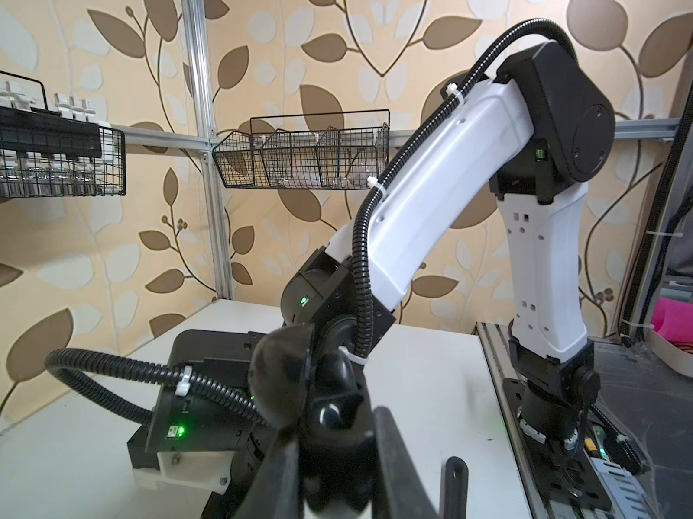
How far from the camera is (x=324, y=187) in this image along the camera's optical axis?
24.12 inches

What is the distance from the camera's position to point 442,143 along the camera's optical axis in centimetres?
22.5

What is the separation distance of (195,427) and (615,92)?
0.803m

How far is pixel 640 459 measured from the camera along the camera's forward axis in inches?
15.06

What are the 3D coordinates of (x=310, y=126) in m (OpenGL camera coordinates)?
(-0.088, 0.307, -0.709)

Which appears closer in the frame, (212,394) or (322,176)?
(212,394)

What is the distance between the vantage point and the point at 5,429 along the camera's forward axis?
0.430m

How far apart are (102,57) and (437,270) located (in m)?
0.806

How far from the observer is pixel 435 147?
0.745 feet

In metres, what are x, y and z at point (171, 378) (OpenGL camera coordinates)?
(-0.102, -0.065, -0.165)

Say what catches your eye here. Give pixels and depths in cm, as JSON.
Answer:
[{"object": "case", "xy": [328, 413], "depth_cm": 8.0}]

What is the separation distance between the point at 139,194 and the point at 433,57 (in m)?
0.688

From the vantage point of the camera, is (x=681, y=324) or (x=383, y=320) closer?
(x=383, y=320)

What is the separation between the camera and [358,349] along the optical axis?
19.1 cm

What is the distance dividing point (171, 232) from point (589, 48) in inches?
37.28

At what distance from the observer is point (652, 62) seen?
531mm

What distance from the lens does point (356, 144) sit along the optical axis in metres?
0.653

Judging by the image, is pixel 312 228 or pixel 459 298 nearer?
pixel 459 298
